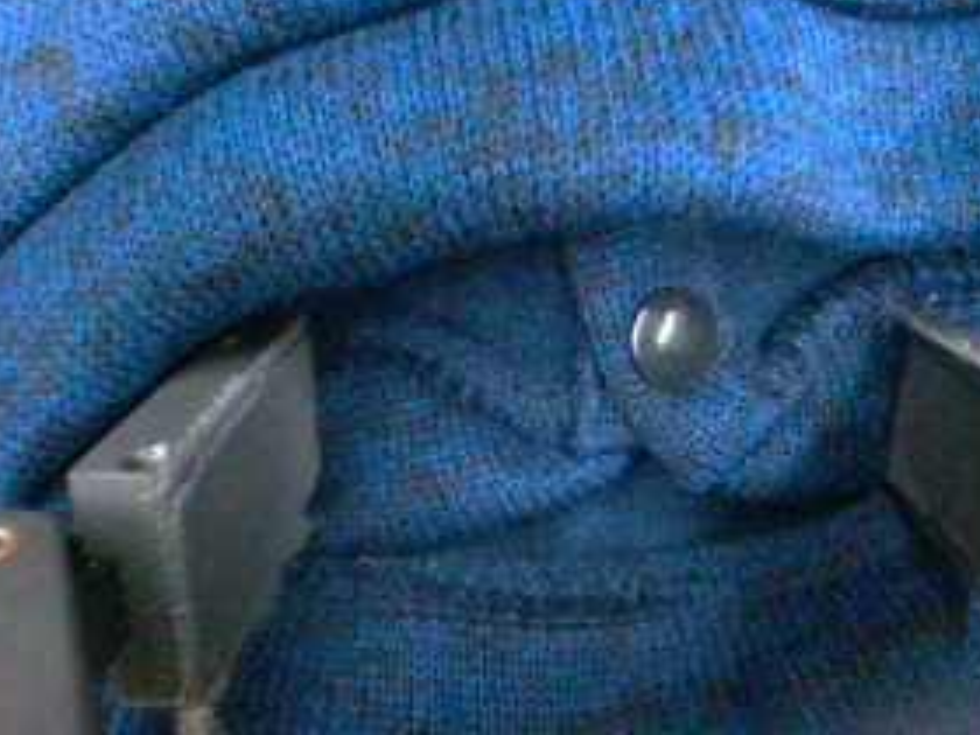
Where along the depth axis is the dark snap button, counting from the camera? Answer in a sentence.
It's about 88 mm away.

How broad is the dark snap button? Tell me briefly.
Maybe 10 mm.

